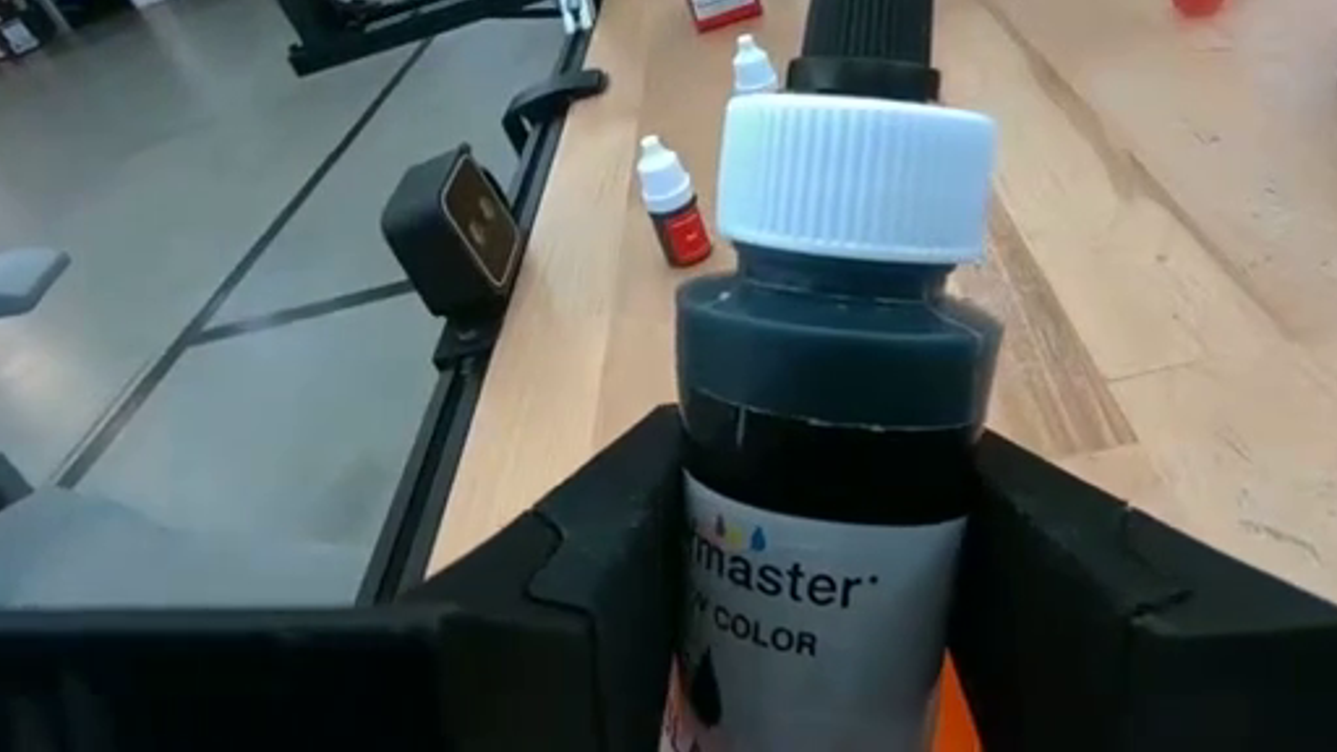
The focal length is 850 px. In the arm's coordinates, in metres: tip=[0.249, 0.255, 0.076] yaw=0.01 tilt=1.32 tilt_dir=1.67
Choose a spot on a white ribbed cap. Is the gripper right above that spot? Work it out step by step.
White ribbed cap: pixel (857, 181)
Going straight down, the gripper lands at: (794, 436)
Offset right in the image ≈ 0.017 m
Offset up in the image ≈ -0.008 m, after correcting for the viewing angle (in raw pixels, the point is above the landing spot)
Image right, in the arm's axes = (cos(yaw), sin(yaw)) = (cos(0.01), sin(0.01)) = (1.000, 0.010)
Image up, in the arm's axes = (-sin(yaw), cos(yaw)) = (-0.010, 1.000)
Move = offset right × image right + offset up × image up = 0.017 × (1.000, 0.010) + (-0.008) × (-0.010, 1.000) = (0.017, -0.008) m
Goal = tip + move = (0.249, 0.255) + (0.017, -0.008) = (0.266, 0.247) m
Distance to move = √(0.017² + (-0.008)²) = 0.019 m
Lined up (within 0.02 m)? 0.019 < 0.02, so yes
